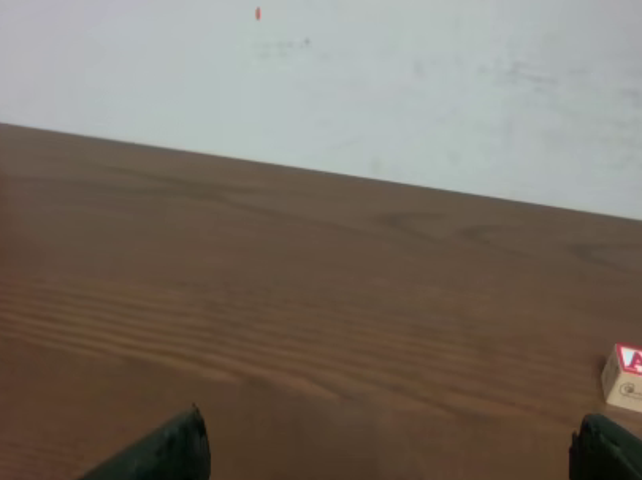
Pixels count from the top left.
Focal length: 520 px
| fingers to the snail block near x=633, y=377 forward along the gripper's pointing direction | 7.4 in |
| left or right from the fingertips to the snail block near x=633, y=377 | right |
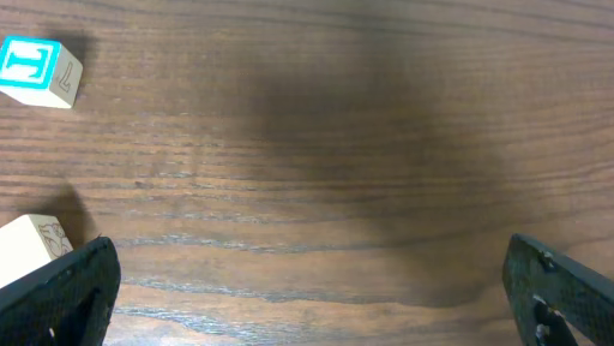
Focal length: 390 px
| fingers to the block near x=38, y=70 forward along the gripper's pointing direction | 5.2 in |
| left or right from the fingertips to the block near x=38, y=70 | left |
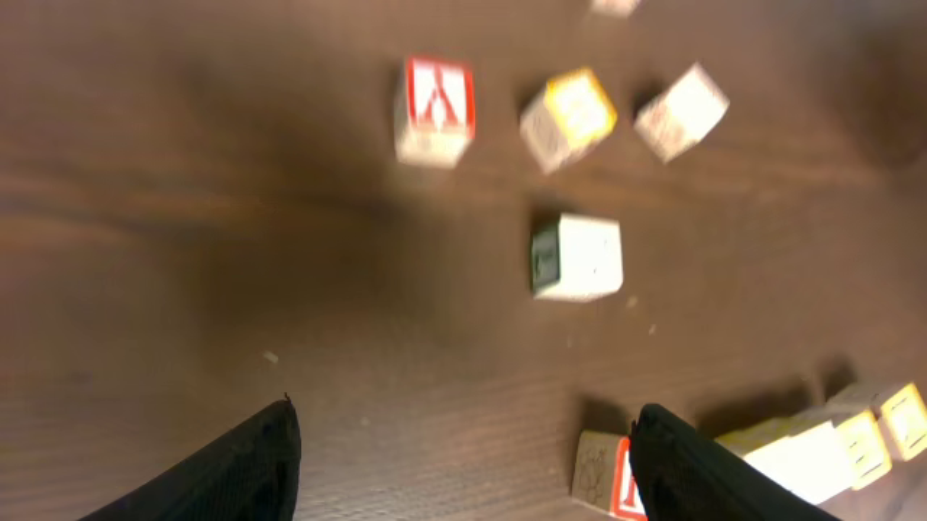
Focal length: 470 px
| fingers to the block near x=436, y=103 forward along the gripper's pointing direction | 5.2 in |
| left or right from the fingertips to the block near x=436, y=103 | left |
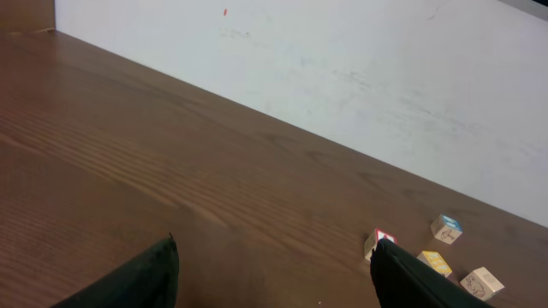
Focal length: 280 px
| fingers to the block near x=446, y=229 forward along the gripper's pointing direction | 10.6 in |
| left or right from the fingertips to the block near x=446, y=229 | right |
